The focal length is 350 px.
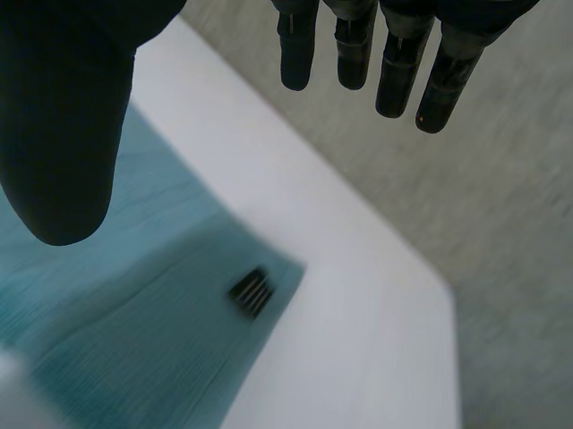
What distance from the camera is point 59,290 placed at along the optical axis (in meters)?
0.202

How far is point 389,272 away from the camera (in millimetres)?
494

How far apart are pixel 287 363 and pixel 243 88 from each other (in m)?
0.473

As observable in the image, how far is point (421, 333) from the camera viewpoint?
43.9 cm

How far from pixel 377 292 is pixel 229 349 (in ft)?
0.796

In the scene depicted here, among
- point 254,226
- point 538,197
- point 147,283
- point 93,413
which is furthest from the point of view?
point 538,197

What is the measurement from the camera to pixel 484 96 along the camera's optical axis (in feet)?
1.655

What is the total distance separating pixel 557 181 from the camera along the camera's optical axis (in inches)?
19.82

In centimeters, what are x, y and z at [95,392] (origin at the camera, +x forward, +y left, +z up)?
(17.9, 9.6, -9.3)

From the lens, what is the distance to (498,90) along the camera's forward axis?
0.496 m

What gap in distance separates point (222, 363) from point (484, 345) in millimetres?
577

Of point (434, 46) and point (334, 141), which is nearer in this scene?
point (434, 46)

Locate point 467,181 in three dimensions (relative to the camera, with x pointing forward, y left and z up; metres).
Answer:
(0.550, -0.289, 0.047)

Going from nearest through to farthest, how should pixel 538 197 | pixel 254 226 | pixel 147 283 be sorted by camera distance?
1. pixel 147 283
2. pixel 254 226
3. pixel 538 197

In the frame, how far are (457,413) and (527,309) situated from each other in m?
0.294

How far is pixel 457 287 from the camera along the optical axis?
2.002 ft

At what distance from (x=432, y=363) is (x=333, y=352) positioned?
0.580ft

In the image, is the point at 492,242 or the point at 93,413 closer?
the point at 93,413

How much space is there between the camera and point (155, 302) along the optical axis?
23.5 centimetres

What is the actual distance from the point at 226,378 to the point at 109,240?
12.3cm

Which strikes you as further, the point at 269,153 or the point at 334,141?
the point at 334,141

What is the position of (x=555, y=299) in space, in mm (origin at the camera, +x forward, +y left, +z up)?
(555, -433, -141)

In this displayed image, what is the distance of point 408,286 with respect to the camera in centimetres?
50.5
